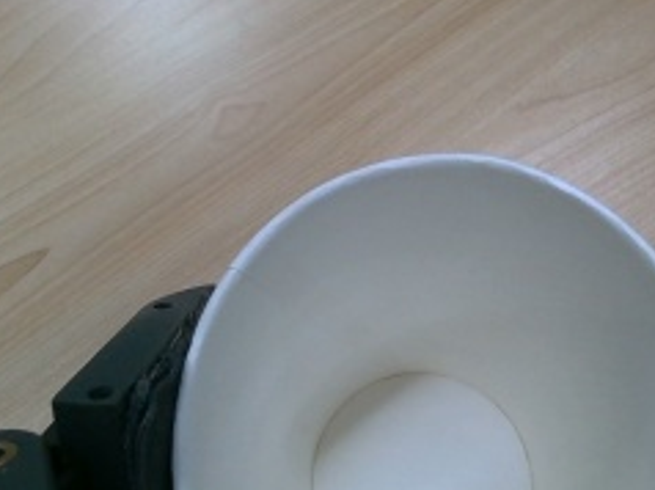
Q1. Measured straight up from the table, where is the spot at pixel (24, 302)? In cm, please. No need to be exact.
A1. approximately 0 cm

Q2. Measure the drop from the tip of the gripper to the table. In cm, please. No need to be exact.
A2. approximately 6 cm

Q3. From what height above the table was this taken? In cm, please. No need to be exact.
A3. approximately 16 cm

